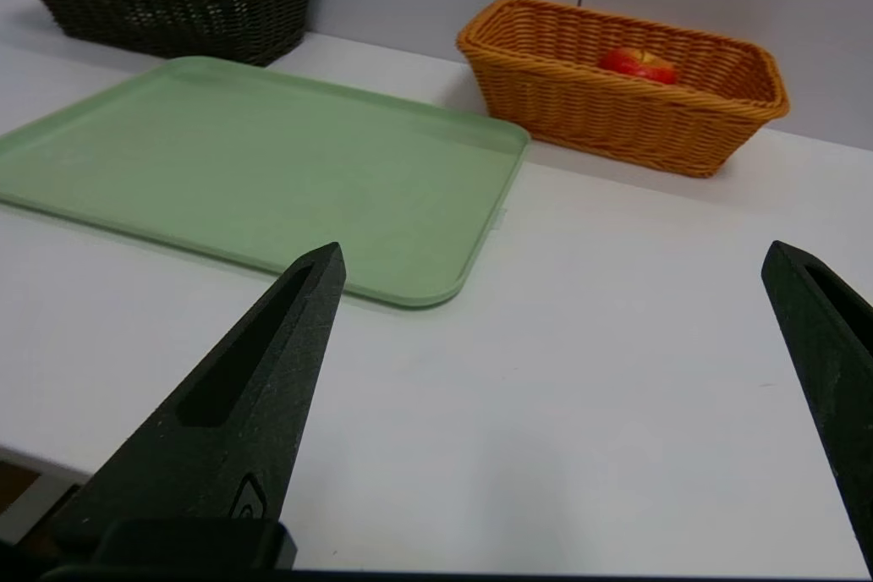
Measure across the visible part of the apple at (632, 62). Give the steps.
True size: about 6.8 cm
Edges: (605, 56), (676, 73)
Apparent size = sqrt((676 - 605)^2 + (73 - 56)^2) = 73 px
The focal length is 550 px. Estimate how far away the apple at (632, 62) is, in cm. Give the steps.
Distance from the camera = focal length * true size / apparent size = 550 * 6.8 / 73 = 51.2 cm
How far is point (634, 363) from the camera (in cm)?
33.3
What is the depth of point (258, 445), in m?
0.077
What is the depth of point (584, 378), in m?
0.320
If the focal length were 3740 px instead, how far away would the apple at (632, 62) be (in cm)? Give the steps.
Distance from the camera = focal length * true size / apparent size = 3740 * 6.8 / 73 = 348.4 cm
